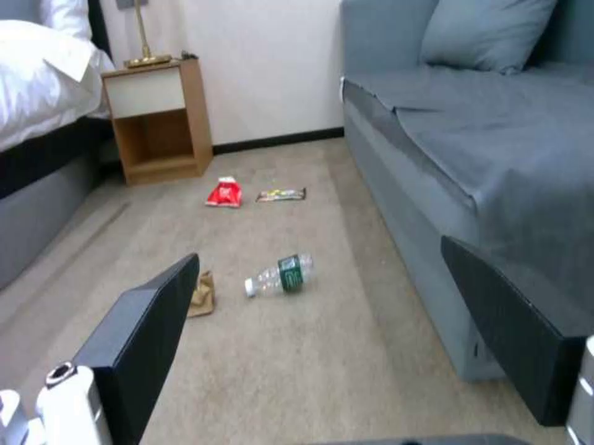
how far apart the bottle at [282, 274] and the spot at [469, 36]
Use a full sentence.
The bottle at [282, 274] and the spot at [469, 36] are 0.961 metres apart.
please estimate depth for the spot at [331, 387]
Use a full sentence.
The estimated depth of the spot at [331, 387] from the camera is 0.555 metres.
From this vantage point, how far off is the bottle at [282, 274]? Use a full sentence.
The camera is separated from the bottle at [282, 274] by 0.758 metres.
Compared with the spot at [444, 176], is the spot at [132, 262] farther from the camera?
Yes
Is the spot at [80, 398] farther from the camera than the spot at [469, 36]?
No
